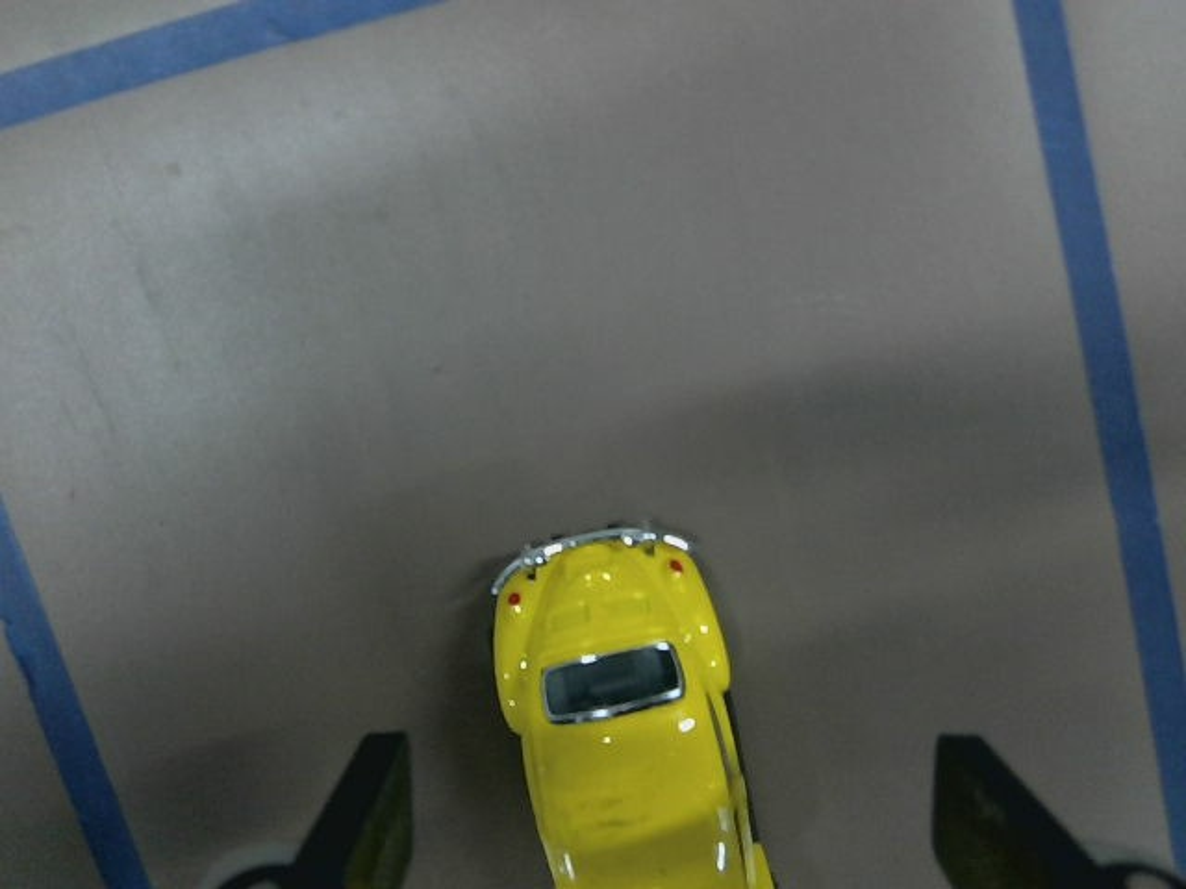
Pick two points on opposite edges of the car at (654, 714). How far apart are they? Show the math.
Real size: about 4.1 cm
Opposite edges: (521, 741), (727, 700)
Size in the image = sqrt((727 - 521)^2 + (741 - 700)^2) = 210 px
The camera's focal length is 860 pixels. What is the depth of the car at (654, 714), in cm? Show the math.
Distance from the camera = focal length * real size / size in the image = 860 * 4.1 / 210 = 16.8 cm
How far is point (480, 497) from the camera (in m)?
0.19
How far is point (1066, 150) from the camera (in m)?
0.18
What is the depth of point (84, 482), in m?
0.18
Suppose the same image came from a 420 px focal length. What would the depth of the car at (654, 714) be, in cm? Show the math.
Distance from the camera = focal length * real size / size in the image = 420 * 4.1 / 210 = 8.2 cm
